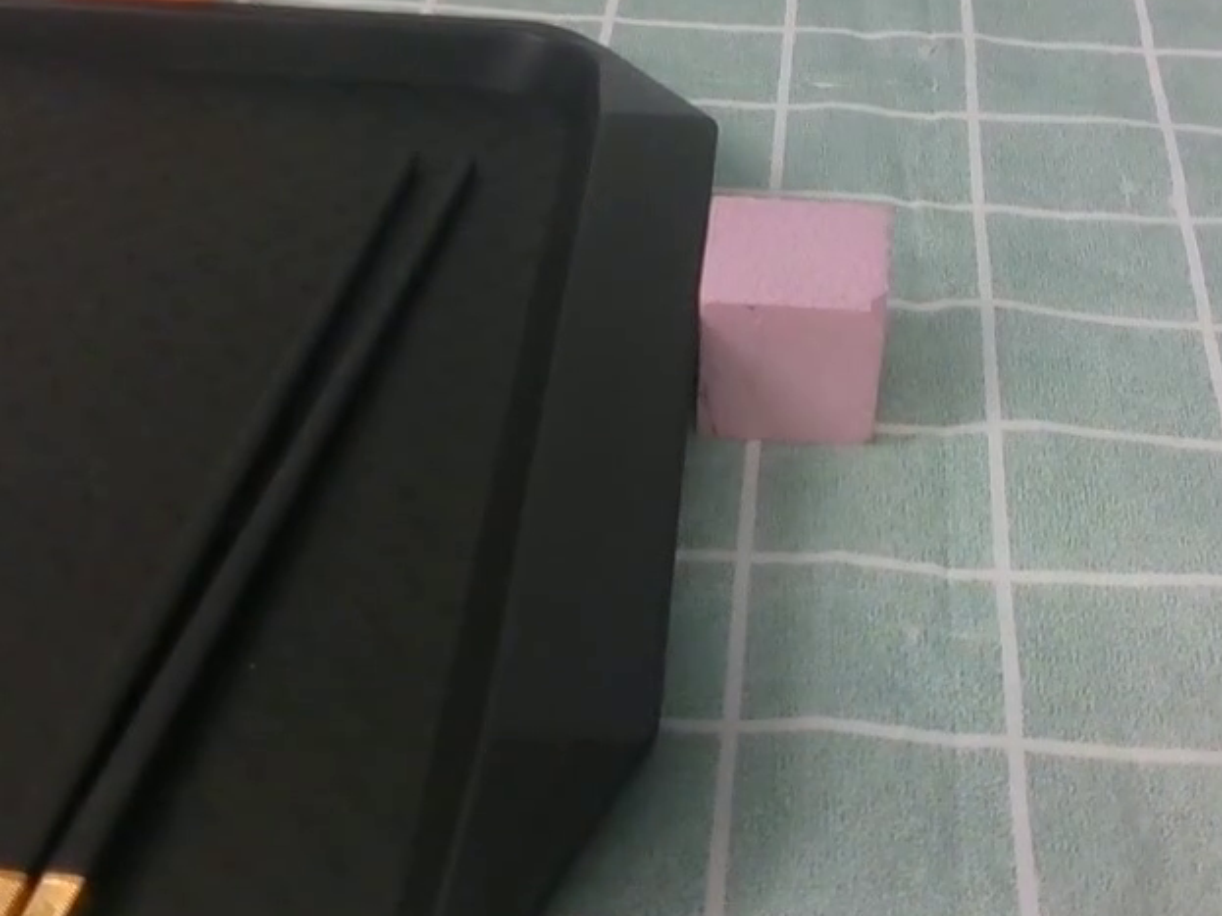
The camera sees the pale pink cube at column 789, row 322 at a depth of 0.332 m.
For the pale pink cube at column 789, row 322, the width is 0.035 m.
